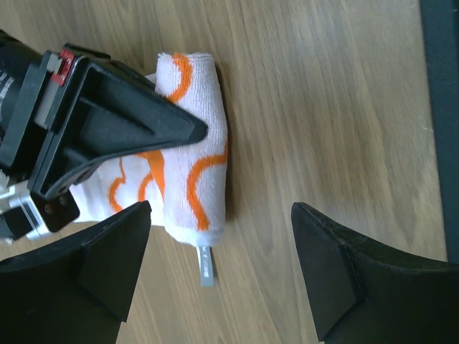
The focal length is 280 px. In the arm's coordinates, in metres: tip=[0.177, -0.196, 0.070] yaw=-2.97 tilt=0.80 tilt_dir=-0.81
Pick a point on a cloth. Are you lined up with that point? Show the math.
Cloth: pixel (181, 179)
Spot straight below the gripper: (264, 181)
Error right in the picture ≈ -0.047 m
Error up in the picture ≈ 0.003 m
Picture right, in the arm's axes = (cos(yaw), sin(yaw)) = (cos(-2.97), sin(-2.97)) = (-0.985, -0.171)
Picture up, in the arm's axes = (-sin(yaw), cos(yaw)) = (0.171, -0.985)
Move = error right · picture right + error up · picture up = -0.047 · (-0.985, -0.171) + 0.003 · (0.171, -0.985) = (0.047, 0.005) m
New position = tip + move = (0.177, -0.196) + (0.047, 0.005) = (0.224, -0.191) m
Length of the move = √(0.047² + 0.005²) = 0.047 m
Lined up (within 0.02 m)? 0.047 ≥ 0.02, so no
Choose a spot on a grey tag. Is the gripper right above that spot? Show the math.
Grey tag: pixel (204, 257)
Spot straight below the gripper: (264, 181)
Error right in the picture ≈ -0.053 m
Error up in the picture ≈ -0.074 m
Picture right, in the arm's axes = (cos(yaw), sin(yaw)) = (cos(-2.97), sin(-2.97)) = (-0.985, -0.171)
Picture up, in the arm's axes = (-sin(yaw), cos(yaw)) = (0.171, -0.985)
Move = error right · picture right + error up · picture up = -0.053 · (-0.985, -0.171) + (-0.074) · (0.171, -0.985) = (0.040, 0.082) m
New position = tip + move = (0.177, -0.196) + (0.040, 0.082) = (0.217, -0.114) m
Length of the move = √(0.040² + 0.082²) = 0.091 m
Lined up (within 0.02 m)? 0.091 ≥ 0.02, so no
